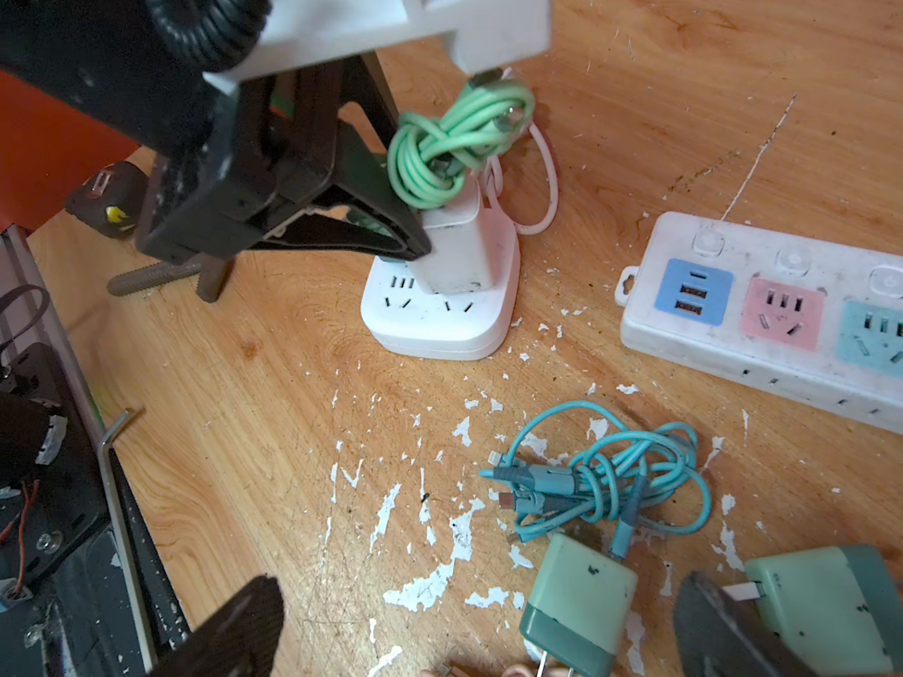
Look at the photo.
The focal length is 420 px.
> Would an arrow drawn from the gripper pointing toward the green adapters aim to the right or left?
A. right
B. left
A. right
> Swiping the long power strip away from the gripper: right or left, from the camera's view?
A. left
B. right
B. right
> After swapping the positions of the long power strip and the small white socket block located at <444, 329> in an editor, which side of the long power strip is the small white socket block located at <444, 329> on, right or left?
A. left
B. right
B. right
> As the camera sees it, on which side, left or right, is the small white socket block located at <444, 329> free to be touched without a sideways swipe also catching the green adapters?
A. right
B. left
B. left
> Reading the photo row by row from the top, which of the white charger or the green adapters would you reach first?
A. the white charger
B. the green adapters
A. the white charger
